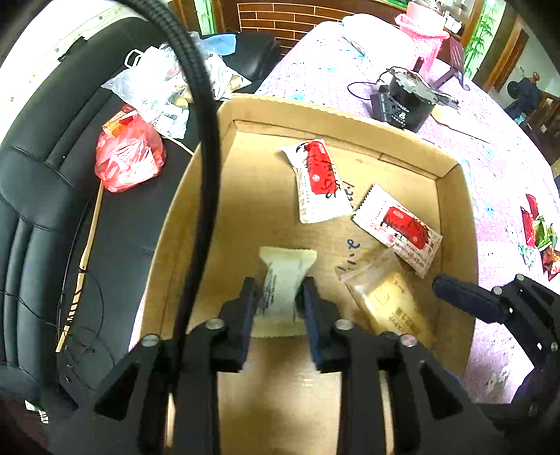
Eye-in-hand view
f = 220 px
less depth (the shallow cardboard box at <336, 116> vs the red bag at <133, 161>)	The shallow cardboard box.
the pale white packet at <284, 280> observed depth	0.113 m.
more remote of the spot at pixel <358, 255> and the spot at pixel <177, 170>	The spot at pixel <177, 170>.
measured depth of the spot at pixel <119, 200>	0.521 m.
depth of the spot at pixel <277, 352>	0.117 m.
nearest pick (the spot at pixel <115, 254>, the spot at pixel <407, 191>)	The spot at pixel <407, 191>.
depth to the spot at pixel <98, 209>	0.515 m.
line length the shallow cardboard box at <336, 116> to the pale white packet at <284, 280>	0.116 m.
